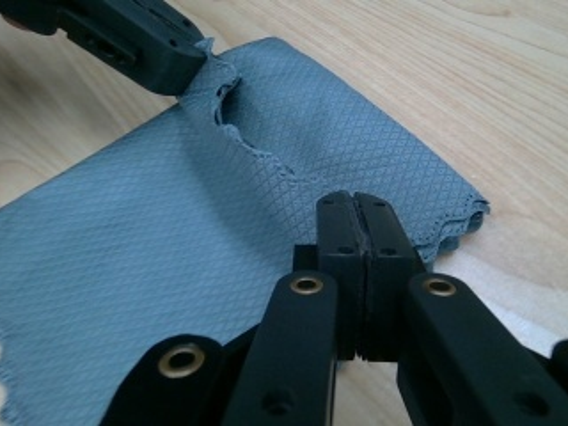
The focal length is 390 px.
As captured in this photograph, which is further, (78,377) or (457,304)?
(78,377)

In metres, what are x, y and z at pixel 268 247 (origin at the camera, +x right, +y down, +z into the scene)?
(-0.004, 0.010, 0.117)

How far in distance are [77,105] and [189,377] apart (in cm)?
16.6

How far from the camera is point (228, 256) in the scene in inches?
4.70

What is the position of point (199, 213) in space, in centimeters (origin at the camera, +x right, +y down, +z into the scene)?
(-2.8, 0.0, 13.2)

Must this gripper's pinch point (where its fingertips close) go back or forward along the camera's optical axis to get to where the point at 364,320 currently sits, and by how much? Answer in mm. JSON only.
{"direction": "back", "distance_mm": 34}

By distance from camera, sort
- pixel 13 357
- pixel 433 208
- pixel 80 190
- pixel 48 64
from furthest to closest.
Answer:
pixel 48 64
pixel 80 190
pixel 13 357
pixel 433 208

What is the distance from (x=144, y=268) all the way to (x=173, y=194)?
0.03 meters

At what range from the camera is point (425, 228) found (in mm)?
103

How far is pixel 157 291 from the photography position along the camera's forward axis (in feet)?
0.38

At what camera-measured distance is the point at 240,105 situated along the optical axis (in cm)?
14.8

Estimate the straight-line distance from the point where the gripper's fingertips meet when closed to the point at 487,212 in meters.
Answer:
0.04

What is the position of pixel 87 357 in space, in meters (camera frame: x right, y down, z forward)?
(-0.059, 0.044, 0.123)

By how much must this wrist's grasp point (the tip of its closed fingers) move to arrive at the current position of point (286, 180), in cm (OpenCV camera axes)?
(-1.8, -1.6, 0.4)

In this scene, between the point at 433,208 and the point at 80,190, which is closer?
the point at 433,208

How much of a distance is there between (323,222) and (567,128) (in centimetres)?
12.5

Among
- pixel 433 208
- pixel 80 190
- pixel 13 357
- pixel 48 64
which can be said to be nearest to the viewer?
pixel 433 208

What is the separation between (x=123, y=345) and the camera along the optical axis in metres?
0.11

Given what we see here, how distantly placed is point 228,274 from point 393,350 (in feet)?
0.18

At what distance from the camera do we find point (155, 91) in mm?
144

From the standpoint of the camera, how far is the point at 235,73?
0.464 ft

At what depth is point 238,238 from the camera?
0.12 meters

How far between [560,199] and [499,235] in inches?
1.11

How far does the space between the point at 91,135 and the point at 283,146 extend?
0.09m

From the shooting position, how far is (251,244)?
0.12 metres

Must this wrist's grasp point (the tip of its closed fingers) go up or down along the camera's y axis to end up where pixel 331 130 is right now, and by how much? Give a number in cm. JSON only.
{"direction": "up", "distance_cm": 3.5}
